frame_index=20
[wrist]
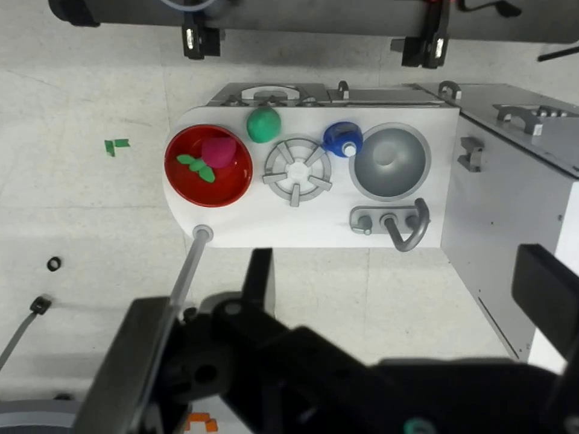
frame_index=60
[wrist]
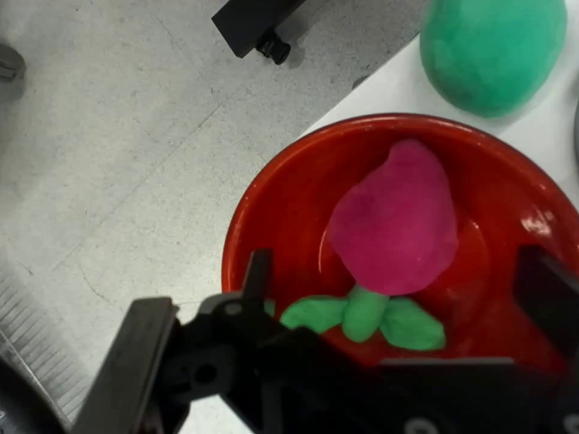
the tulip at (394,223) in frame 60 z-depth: 0.201 meters.
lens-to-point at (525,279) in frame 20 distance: 0.151 meters.
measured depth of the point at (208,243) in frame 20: 0.944 meters.
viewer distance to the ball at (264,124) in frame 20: 0.797 meters.
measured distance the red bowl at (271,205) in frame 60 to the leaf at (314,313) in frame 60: 0.064 meters.
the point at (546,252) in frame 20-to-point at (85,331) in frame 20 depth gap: 1.456 meters.
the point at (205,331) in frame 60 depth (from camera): 0.115 meters.
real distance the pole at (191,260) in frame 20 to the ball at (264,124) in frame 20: 0.290 meters.
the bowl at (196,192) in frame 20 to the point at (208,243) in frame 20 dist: 0.139 meters.
